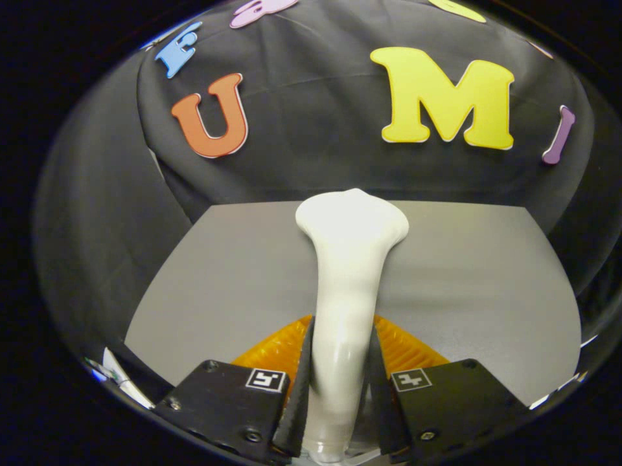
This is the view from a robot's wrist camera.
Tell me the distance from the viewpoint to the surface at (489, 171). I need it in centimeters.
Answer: 37.1 cm.
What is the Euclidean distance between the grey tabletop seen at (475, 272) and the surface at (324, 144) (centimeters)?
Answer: 45.9 cm.
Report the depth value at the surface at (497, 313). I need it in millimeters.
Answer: 112 mm.
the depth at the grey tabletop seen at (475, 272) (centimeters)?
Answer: 15.4 cm.
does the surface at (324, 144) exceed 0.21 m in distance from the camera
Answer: Yes.
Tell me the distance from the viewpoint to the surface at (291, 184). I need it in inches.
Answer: 23.3 in.
